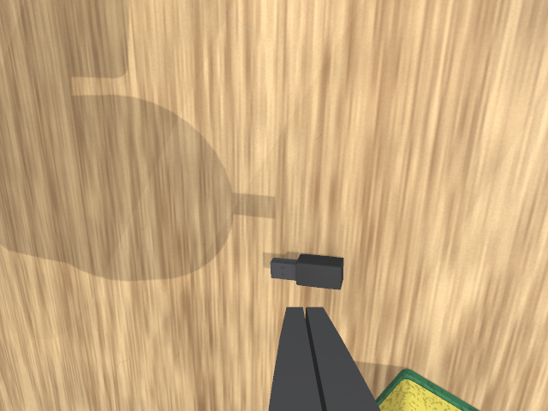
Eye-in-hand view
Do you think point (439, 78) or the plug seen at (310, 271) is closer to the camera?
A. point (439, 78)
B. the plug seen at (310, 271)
A.
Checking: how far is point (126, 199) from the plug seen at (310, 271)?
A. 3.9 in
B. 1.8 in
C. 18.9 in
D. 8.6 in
A.
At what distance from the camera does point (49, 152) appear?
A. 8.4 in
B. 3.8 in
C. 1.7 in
A.
